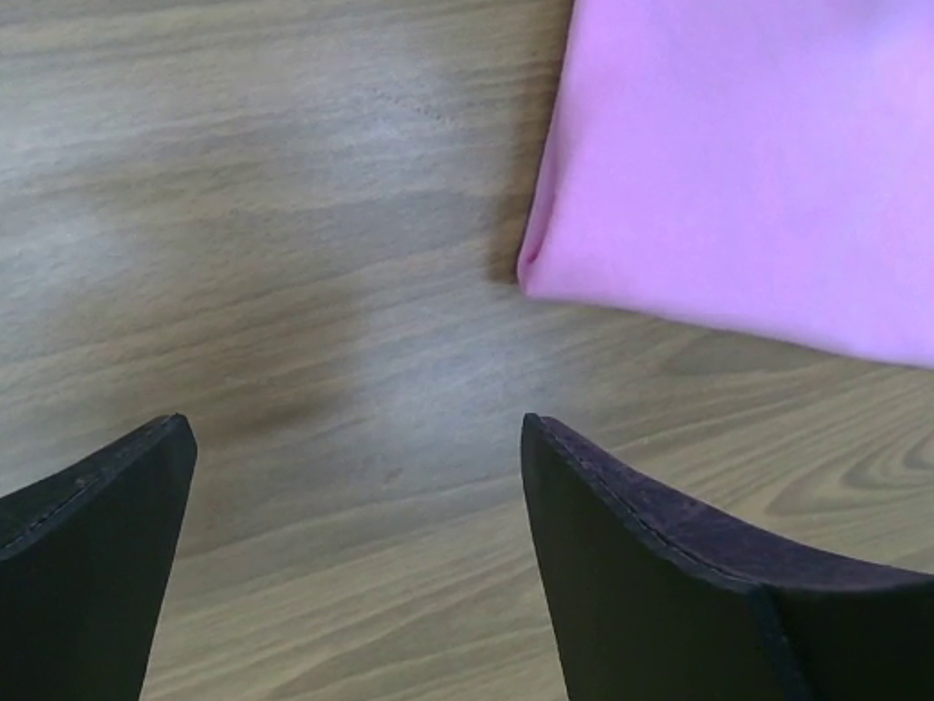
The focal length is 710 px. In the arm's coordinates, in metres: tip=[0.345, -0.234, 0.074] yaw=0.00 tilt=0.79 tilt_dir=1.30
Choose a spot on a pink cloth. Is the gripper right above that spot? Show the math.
Pink cloth: at (750, 171)
Spot straight below the gripper: (310, 381)
Gap right in the picture: about 0.137 m
Gap up in the picture: about 0.062 m
Picture right, in the arm's axes = (cos(yaw), sin(yaw)) = (cos(0.00), sin(0.00)) = (1.000, 0.000)
Picture up, in the arm's axes = (-sin(yaw), cos(yaw)) = (0.000, 1.000)
Move = gap right * picture right + gap up * picture up = 0.137 * (1.000, 0.000) + 0.062 * (0.000, 1.000) = (0.137, 0.062) m
Goal = tip + move = (0.345, -0.234) + (0.137, 0.062) = (0.482, -0.172) m
Length of the move = sqrt(0.137^2 + 0.062^2) = 0.150 m
Lined up (within 0.02 m)? 0.150 >= 0.02, so no
